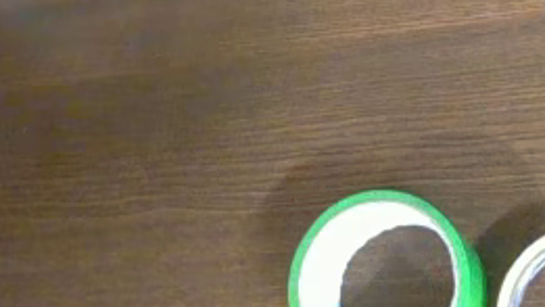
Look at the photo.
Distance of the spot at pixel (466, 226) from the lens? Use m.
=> 0.356 meters
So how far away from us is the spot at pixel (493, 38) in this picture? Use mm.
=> 384 millimeters
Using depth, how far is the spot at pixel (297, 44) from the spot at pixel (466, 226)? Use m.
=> 0.168 meters
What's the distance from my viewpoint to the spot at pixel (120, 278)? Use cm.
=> 45.3 centimeters
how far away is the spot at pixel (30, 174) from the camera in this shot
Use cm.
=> 51.8 centimeters
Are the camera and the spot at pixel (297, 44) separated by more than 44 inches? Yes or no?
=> No
